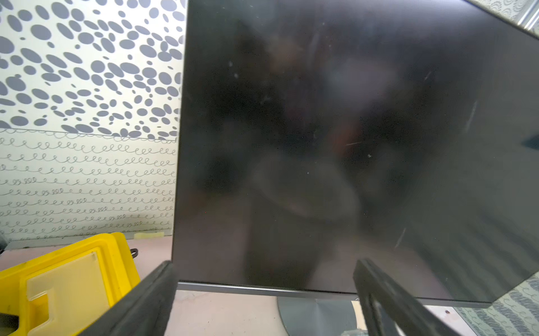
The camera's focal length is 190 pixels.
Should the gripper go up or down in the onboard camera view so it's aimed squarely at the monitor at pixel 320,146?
up
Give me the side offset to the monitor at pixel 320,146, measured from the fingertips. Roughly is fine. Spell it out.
five centimetres right
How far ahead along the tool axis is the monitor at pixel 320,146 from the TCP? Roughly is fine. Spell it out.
ten centimetres
